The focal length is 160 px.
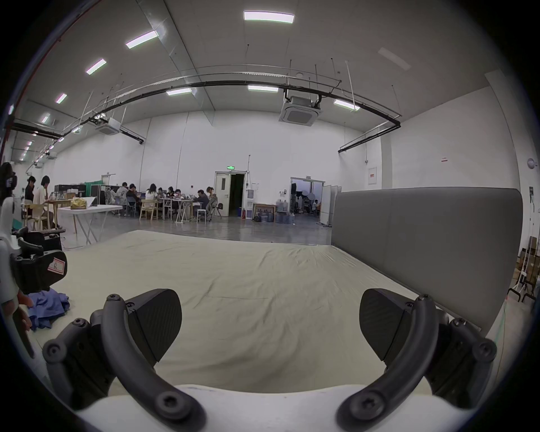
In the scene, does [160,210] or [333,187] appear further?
[333,187]

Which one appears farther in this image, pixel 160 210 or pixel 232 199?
pixel 232 199

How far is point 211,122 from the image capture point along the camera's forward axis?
21.779ft

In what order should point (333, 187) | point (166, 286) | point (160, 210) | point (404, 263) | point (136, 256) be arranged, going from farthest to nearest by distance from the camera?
point (333, 187), point (160, 210), point (136, 256), point (404, 263), point (166, 286)

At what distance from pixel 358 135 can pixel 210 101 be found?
8.092m

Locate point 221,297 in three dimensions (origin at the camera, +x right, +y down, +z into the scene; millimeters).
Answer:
(-181, 301, 530)

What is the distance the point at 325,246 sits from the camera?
1381 mm

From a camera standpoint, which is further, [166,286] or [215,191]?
[215,191]

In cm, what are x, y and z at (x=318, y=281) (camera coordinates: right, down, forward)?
(23.8, 31.6, 71.8)

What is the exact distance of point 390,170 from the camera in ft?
21.353

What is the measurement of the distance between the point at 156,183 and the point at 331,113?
374.23 inches

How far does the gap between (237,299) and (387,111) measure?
25.600ft

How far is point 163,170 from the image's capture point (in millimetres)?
6836

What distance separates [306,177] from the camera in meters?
7.588

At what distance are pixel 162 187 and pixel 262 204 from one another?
5.255 metres

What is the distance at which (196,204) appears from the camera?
5.381m

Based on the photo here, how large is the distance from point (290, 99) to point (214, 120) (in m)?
5.153

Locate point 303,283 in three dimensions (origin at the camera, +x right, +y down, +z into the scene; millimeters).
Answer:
(154, 313, 689)

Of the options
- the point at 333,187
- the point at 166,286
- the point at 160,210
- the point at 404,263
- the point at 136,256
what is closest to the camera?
the point at 166,286

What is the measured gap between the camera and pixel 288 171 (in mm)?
7484

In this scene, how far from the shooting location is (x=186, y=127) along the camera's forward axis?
22.098 feet

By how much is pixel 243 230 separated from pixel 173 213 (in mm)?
2930

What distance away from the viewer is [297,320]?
0.433 meters
